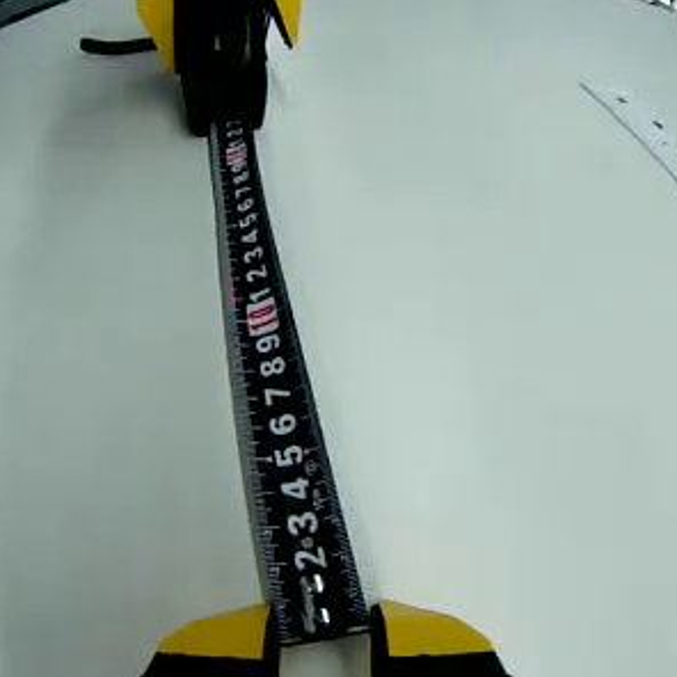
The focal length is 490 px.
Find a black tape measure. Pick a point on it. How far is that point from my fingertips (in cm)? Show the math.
Where the fingertips would meet: at (343, 600), depth ≈ 12.5 cm
Black tape measure: at (316, 602), depth ≈ 11.3 cm
Ahead = object depth − fingertip depth = 11.3 − 12.5 = -1.2 cm
Right of the fingertips ≈ -0.7 cm
Down from the fingertips ≈ -0.6 cm
Total distance = √(ahead² + right² + down²) = √((-1.2)² + (-0.7)² + (-0.6)²) = 1.5 cm
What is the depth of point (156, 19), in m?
0.191
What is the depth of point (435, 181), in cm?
21.4
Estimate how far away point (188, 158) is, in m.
0.221
